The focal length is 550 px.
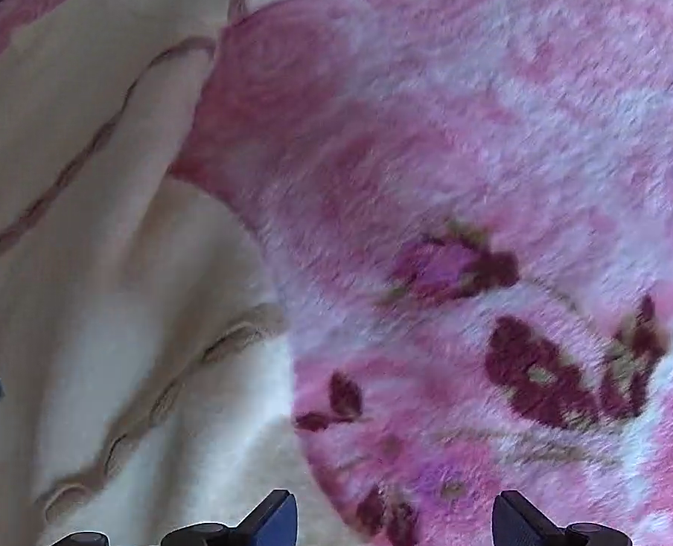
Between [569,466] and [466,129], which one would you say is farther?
[466,129]

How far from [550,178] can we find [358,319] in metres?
0.090

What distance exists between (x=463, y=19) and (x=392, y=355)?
0.161 m

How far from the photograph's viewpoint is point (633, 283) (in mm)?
171

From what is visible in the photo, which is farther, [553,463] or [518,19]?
[518,19]

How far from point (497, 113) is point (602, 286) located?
8.2 cm

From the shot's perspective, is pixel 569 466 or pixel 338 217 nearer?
pixel 569 466

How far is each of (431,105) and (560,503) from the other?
16.4cm

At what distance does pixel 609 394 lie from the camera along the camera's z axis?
16.5 centimetres

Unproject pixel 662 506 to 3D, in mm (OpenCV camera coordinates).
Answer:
(108, 74, 145)

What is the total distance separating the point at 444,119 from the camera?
0.217 metres

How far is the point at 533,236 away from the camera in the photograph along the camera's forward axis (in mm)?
189

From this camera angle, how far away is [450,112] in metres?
0.217

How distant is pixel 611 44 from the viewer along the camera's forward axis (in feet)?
0.659

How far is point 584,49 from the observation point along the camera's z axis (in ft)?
0.672

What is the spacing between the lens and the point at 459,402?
181mm

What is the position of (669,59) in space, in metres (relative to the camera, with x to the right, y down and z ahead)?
(0.139, -0.097, 0.190)

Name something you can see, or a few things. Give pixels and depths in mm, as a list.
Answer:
- blanket [575,189]: 189 mm
